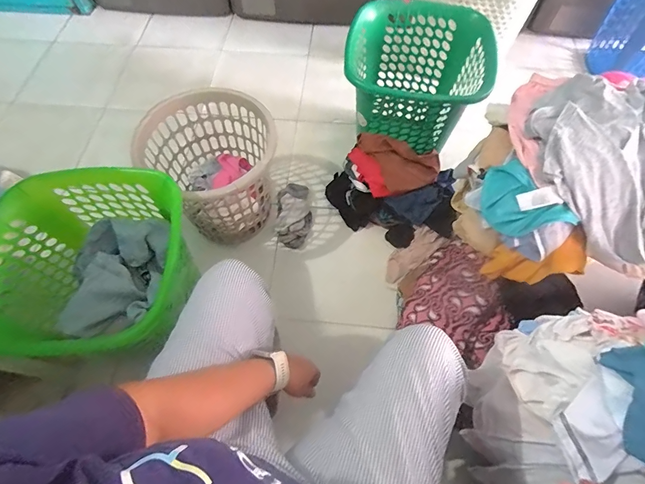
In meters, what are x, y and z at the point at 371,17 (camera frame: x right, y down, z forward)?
(0.149, -0.679, 1.113)

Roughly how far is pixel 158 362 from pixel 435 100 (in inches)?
36.46

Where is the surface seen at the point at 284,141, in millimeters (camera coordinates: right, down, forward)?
(-145, -382, 1394)

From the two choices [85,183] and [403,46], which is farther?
[403,46]

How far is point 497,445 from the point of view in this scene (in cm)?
71.5

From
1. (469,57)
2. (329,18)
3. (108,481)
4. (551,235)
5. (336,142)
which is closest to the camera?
(108,481)

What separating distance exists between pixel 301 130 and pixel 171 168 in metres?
0.535

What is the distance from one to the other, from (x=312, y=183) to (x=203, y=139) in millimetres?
398

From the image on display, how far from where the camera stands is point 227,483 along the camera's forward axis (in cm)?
28.1

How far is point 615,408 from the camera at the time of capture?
0.555 m

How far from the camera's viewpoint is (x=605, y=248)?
649 mm

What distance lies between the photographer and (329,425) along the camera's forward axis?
55.5 cm

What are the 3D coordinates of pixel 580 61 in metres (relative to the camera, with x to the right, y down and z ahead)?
(1.135, -0.798, 1.638)

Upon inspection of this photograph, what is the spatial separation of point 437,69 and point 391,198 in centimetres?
46.8

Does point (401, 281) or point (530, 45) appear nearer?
point (401, 281)

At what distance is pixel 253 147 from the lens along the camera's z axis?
1.178 m

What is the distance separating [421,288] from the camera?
3.499ft

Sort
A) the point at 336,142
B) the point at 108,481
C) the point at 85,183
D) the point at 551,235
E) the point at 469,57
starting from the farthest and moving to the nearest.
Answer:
the point at 336,142 → the point at 469,57 → the point at 85,183 → the point at 551,235 → the point at 108,481

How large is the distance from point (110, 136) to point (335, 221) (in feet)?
3.271

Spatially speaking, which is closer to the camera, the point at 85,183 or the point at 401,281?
the point at 85,183

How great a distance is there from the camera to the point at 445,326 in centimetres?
97.4

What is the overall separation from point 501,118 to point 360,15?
571 mm

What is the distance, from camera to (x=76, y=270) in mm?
939
